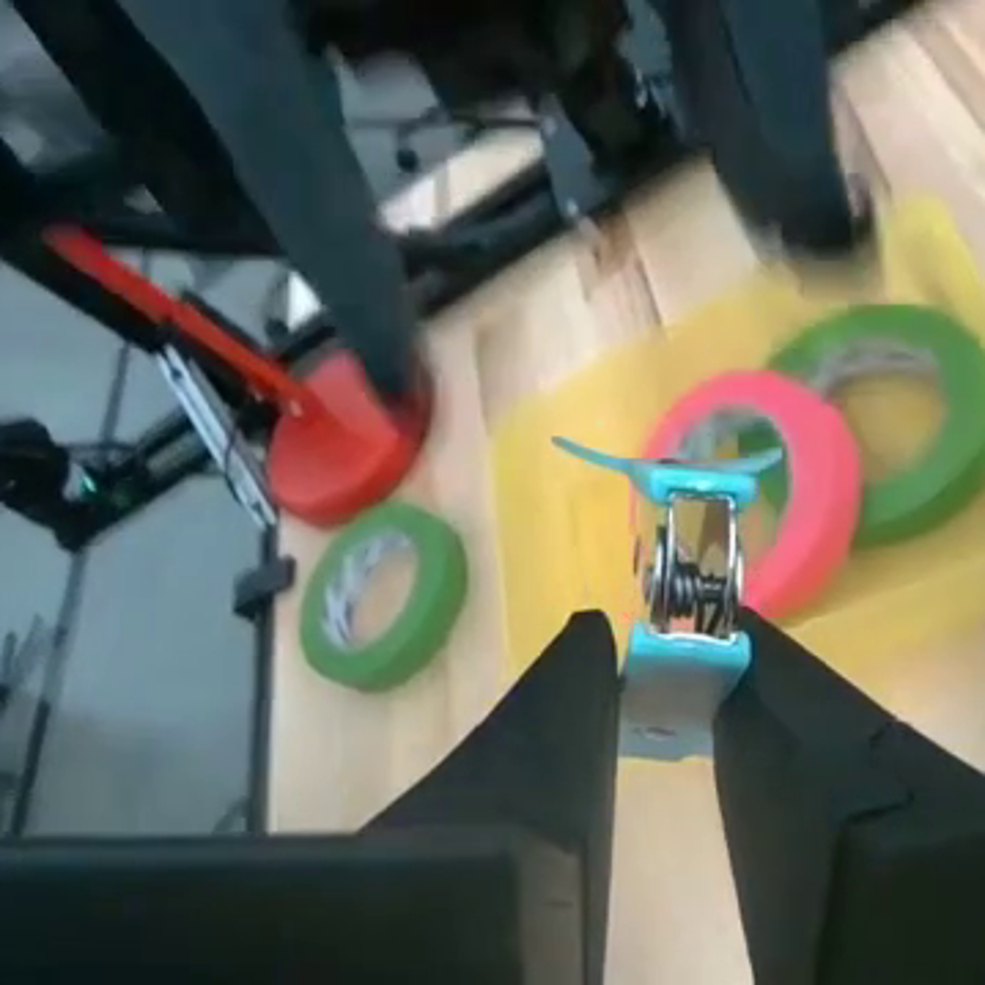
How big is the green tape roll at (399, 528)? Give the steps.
True size ≈ 11.5 cm
Edge pixels: (342, 681), (426, 512)
Apparent size = √((426 - 342)² + (681 - 512)²) = 189 px
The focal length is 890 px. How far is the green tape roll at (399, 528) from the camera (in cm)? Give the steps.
Depth = focal length × true size / apparent size = 890 × 11.5 / 189 = 54.2 cm
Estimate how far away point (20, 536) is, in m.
3.06
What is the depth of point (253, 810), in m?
0.56
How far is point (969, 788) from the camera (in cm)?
6.4
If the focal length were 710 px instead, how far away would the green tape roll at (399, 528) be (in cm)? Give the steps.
Depth = focal length × true size / apparent size = 710 × 11.5 / 189 = 43.2 cm
